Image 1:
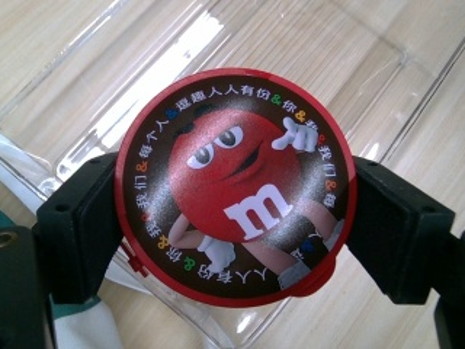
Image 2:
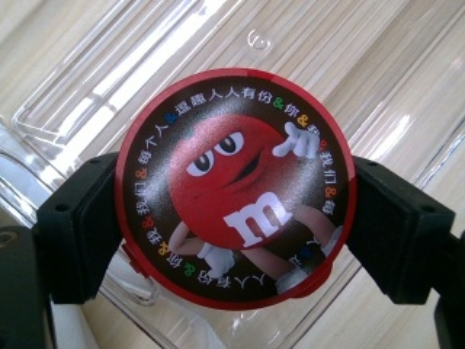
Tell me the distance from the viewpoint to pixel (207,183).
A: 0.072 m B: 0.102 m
A

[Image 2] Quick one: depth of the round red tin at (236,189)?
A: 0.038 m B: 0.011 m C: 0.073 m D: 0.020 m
C

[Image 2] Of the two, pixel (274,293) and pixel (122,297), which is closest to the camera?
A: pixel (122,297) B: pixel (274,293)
B

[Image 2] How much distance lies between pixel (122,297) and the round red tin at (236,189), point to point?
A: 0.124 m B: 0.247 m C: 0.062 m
A

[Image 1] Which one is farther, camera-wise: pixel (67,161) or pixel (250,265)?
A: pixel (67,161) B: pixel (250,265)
A

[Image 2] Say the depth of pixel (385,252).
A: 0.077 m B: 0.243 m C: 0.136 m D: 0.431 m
A

